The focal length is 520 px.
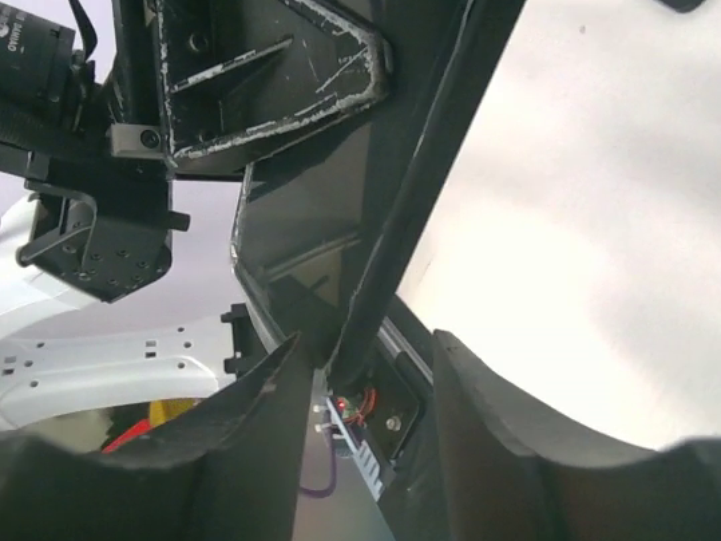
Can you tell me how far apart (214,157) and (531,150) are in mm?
312

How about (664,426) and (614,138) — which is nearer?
(664,426)

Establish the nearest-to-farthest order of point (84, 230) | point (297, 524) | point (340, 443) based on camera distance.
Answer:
point (84, 230) < point (340, 443) < point (297, 524)

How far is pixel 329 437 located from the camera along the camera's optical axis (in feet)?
1.915

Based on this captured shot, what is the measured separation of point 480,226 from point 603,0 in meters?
0.188

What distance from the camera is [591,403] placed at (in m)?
0.329

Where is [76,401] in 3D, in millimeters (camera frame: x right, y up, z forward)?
(-221, -102, 409)

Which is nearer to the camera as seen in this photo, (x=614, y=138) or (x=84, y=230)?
(x=84, y=230)

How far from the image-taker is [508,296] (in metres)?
0.404

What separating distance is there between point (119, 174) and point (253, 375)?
196mm

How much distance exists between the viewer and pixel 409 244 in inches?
4.98

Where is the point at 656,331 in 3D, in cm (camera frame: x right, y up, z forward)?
(17.6, -3.6, 30.2)

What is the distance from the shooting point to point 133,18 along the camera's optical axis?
0.563ft

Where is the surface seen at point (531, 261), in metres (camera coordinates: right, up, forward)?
(0.130, 0.007, 0.391)

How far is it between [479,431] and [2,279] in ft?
1.019

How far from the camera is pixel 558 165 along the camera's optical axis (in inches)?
15.14

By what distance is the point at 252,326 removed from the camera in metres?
0.453

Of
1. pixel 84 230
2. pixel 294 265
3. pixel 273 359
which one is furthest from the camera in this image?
pixel 84 230

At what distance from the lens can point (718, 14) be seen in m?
0.303

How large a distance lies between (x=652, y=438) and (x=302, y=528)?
436mm

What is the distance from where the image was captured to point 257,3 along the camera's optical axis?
0.148m

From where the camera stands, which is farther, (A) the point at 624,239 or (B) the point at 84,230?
(A) the point at 624,239

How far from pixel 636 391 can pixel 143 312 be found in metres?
0.671
